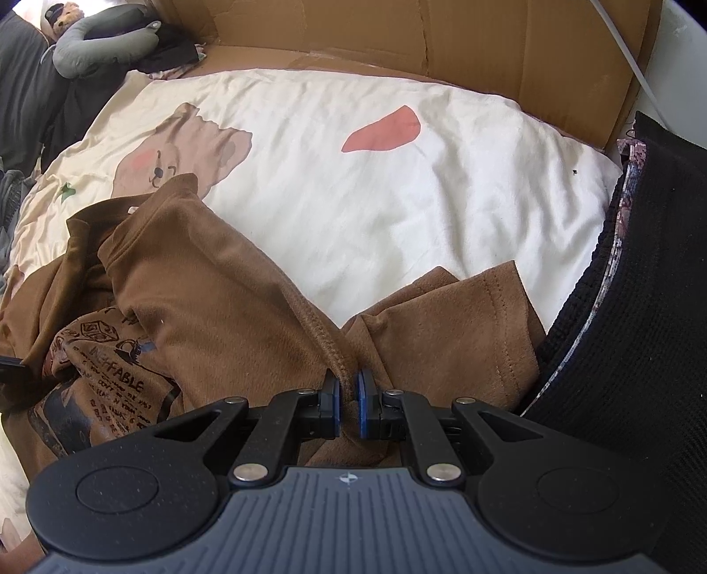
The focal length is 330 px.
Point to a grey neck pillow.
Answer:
[102,42]

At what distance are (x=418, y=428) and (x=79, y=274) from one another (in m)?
0.278

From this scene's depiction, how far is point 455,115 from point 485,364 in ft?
0.793

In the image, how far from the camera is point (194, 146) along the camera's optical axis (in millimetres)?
322

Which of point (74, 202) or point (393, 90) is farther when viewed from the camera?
point (74, 202)

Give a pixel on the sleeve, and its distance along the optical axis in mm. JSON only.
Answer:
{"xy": [464, 322], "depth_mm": 142}

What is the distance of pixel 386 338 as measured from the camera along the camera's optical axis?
0.146 m

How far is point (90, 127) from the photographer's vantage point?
393 millimetres

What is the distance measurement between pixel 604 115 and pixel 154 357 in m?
0.413

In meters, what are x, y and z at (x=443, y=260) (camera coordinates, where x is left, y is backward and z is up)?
(-0.061, -0.210, 0.025)

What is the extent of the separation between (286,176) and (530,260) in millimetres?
212

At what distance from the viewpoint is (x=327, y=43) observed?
1.241ft

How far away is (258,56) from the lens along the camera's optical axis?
44.7cm

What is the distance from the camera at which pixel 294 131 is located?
301 mm

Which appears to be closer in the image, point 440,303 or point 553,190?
point 440,303

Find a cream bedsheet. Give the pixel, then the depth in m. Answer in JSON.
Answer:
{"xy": [397, 212], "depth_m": 0.238}

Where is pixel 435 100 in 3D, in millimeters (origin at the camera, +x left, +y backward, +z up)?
(-84, -277, 197)

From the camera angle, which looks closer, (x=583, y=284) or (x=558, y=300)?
(x=583, y=284)

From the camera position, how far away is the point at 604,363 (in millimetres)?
99

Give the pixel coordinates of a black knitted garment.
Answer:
(640, 309)

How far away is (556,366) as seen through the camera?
117 mm
